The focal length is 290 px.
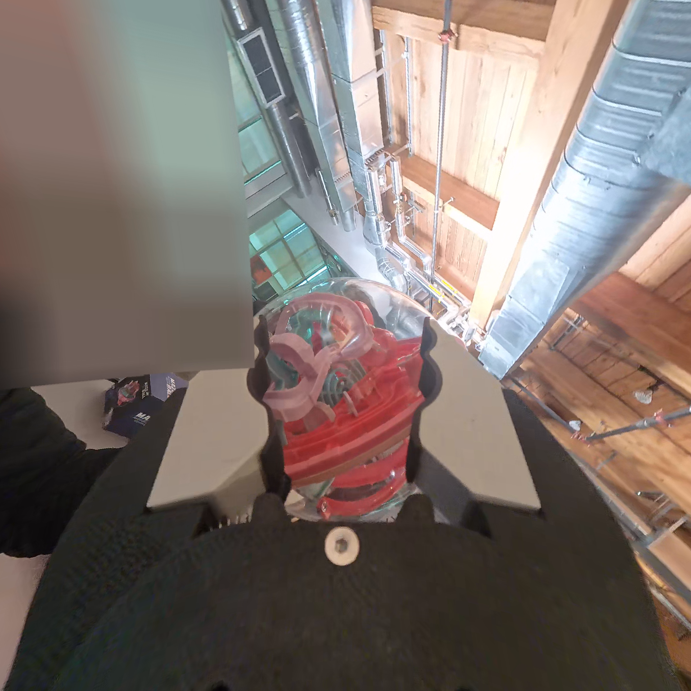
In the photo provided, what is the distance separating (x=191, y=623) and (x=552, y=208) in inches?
70.16

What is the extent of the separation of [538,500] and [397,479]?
0.280 ft

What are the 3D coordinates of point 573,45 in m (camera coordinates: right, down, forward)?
(0.932, -1.228, 1.185)

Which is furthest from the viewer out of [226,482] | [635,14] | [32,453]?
[635,14]

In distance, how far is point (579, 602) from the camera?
0.152 feet

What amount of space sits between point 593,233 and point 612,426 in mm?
2508

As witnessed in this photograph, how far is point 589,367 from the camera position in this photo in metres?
2.98

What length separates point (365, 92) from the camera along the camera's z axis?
2527mm

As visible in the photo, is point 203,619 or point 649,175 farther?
point 649,175

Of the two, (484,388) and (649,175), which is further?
(649,175)

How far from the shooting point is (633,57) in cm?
86.3

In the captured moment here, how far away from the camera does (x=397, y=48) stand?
2.57m

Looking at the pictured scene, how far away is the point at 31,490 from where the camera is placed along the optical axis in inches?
12.70

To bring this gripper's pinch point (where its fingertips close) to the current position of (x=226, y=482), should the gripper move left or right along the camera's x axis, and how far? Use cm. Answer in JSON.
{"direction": "left", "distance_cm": 2.6}

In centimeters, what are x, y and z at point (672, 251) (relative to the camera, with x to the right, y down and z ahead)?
(203.2, -58.4, 179.9)

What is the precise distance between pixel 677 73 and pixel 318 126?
317.2 cm

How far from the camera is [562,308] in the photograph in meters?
1.76

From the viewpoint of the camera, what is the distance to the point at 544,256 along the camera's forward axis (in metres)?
1.55

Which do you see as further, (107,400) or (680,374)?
(680,374)

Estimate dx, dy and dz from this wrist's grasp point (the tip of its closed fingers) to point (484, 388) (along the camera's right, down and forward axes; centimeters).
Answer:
(4.2, 2.8, -6.3)

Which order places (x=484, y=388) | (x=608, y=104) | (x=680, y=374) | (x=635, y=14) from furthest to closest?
1. (x=680, y=374)
2. (x=608, y=104)
3. (x=635, y=14)
4. (x=484, y=388)

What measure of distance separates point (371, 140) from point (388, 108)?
54.9cm

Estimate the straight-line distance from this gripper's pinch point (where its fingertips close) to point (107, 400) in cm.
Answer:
108.7

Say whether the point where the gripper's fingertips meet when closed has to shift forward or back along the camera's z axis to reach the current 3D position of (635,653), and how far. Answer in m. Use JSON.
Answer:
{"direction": "back", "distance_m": 0.111}

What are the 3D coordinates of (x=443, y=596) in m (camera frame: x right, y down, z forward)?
(0.015, 0.038, 0.044)

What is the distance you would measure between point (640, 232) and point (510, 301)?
34.37 inches

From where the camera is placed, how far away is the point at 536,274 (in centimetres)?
167.7
